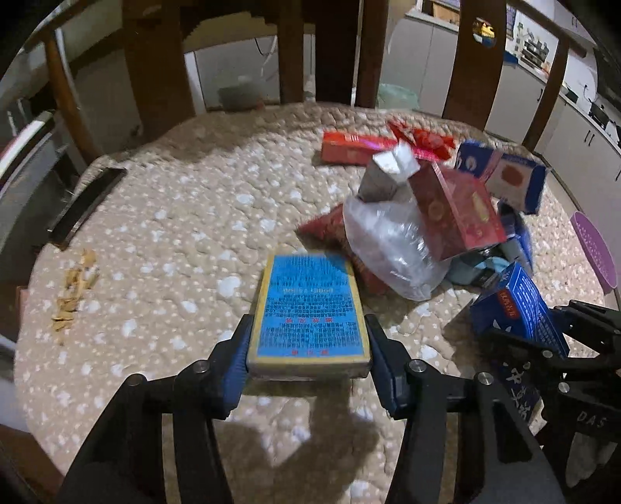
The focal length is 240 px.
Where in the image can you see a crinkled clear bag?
(387, 240)

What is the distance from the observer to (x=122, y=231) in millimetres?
204

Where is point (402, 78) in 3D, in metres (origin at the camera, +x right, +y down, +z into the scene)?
(0.589, -1.138, 1.106)

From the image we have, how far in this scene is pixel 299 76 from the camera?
23.7cm

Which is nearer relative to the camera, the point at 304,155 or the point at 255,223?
the point at 255,223

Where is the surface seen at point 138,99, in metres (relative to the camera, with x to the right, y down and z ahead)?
(-0.247, -0.229, 0.219)

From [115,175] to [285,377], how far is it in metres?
0.38

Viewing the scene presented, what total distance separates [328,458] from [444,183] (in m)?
0.17

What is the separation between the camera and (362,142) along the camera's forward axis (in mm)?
236

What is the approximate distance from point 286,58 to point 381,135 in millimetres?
166

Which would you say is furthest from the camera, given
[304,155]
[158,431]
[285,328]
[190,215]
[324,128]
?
[324,128]

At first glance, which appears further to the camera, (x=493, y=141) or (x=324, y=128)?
(x=493, y=141)

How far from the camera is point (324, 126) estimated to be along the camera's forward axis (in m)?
0.29

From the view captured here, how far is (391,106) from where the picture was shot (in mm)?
1106

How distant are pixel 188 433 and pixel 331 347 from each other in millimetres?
68

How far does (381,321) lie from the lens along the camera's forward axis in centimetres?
15.2

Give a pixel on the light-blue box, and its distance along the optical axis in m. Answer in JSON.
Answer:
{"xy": [309, 307], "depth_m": 0.118}

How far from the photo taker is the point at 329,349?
0.10 m

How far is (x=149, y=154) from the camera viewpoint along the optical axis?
11.13 inches
